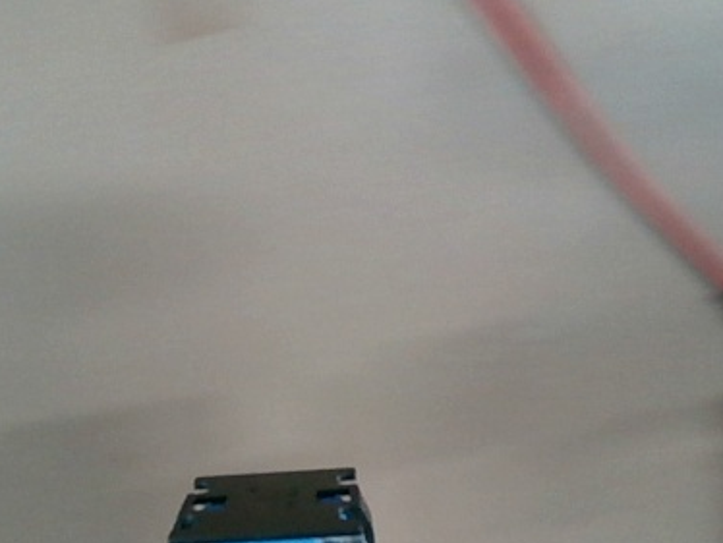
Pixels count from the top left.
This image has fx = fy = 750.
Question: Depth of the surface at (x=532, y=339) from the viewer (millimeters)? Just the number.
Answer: 254

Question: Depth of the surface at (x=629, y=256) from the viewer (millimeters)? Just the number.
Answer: 253

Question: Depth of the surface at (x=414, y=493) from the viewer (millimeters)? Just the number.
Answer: 258

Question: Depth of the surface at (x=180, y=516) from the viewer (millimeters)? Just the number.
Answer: 130

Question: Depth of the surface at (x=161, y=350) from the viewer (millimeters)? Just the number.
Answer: 233

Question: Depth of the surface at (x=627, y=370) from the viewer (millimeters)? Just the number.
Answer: 262

